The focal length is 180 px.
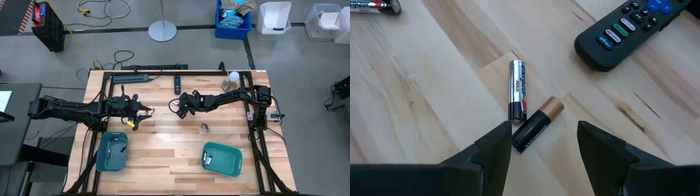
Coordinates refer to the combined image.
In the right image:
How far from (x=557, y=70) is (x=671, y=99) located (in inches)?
4.14

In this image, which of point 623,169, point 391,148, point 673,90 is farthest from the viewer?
point 673,90

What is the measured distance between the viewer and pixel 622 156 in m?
0.063

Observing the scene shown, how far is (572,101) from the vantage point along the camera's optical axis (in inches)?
5.87

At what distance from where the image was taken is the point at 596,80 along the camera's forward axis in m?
0.157

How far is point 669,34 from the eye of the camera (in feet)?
0.596

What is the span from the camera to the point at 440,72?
15.0 cm

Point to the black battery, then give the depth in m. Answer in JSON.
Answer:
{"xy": [537, 125], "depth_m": 0.129}

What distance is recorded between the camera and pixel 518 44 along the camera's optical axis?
0.165 metres

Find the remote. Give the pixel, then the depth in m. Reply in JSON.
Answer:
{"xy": [625, 33], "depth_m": 0.149}

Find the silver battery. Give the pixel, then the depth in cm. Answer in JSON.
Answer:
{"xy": [517, 89], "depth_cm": 13.8}

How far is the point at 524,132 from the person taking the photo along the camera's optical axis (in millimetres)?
127

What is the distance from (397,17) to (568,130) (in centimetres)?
18.8

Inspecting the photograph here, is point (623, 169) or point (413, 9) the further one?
point (413, 9)

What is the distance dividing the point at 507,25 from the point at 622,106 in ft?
0.425

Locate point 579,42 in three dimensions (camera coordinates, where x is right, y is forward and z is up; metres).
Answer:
(0.044, 0.149, 0.048)

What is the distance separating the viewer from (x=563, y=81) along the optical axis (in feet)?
0.508

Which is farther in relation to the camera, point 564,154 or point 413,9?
point 413,9

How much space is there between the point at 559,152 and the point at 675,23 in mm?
188

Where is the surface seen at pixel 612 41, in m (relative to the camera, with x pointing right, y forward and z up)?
(0.071, 0.148, 0.049)
